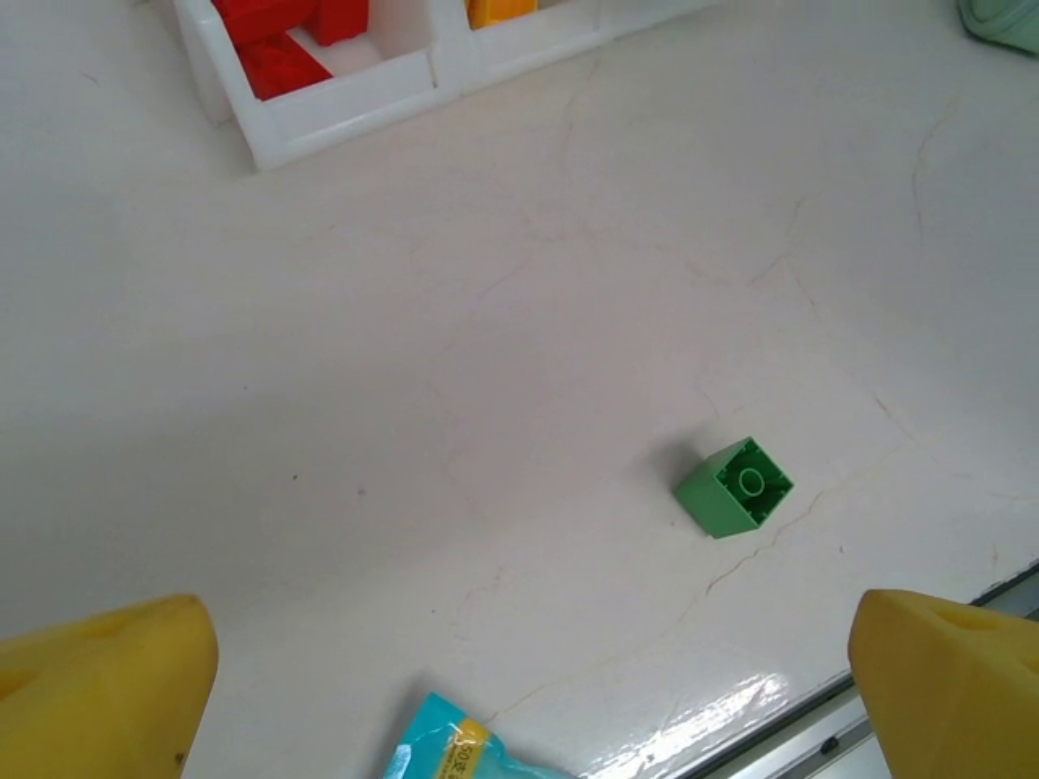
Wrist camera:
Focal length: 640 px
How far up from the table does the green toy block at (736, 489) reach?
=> roughly 1.7 inches
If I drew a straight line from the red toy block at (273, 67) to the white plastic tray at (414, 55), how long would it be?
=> roughly 2.9 inches
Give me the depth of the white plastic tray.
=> roughly 12.6 inches
